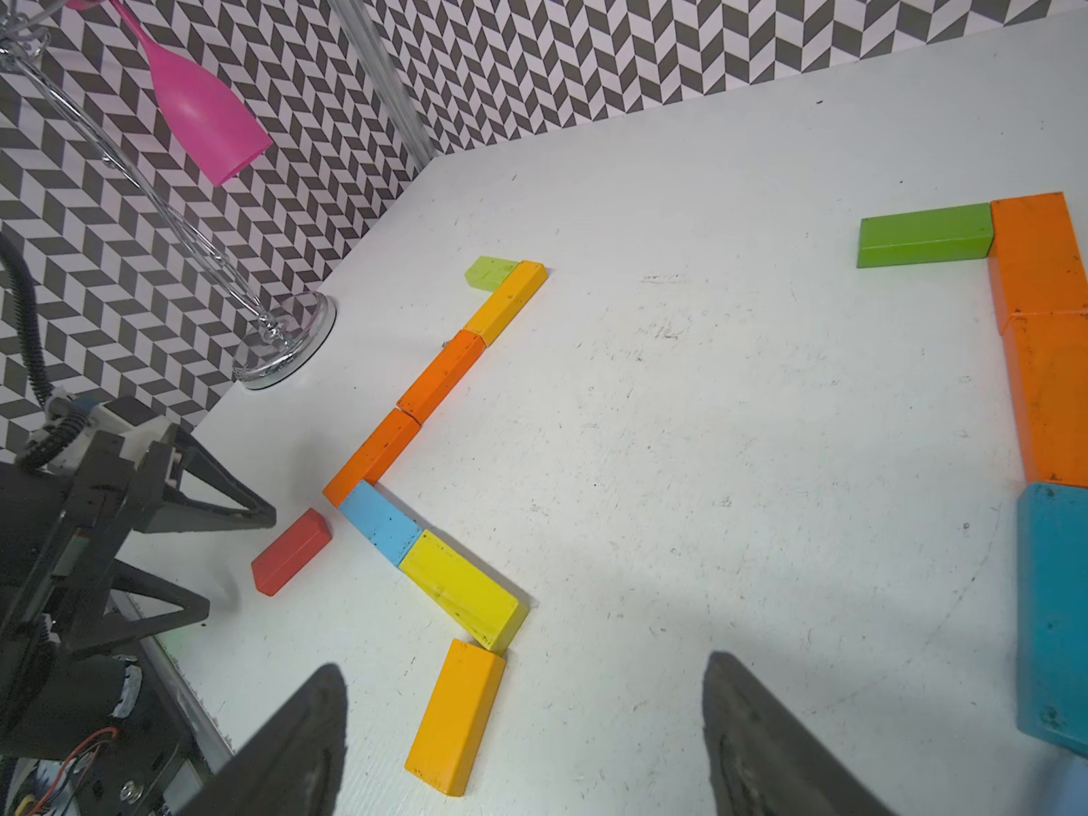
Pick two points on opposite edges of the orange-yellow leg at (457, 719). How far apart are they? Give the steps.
Actual size ≈ 3.0 cm
Edges: (427, 708), (485, 729)
Apparent size = √((485 − 427)² + (729 − 708)²) = 62 px
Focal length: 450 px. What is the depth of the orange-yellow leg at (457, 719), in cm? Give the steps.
Distance = focal length × actual size / apparent size = 450 × 3.0 / 62 = 21.8 cm
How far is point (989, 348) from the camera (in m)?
0.233
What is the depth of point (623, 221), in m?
0.435
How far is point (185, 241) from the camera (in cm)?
52.0
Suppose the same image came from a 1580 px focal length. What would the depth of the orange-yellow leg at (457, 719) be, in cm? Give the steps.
Distance = focal length × actual size / apparent size = 1580 × 3.0 / 62 = 76.5 cm
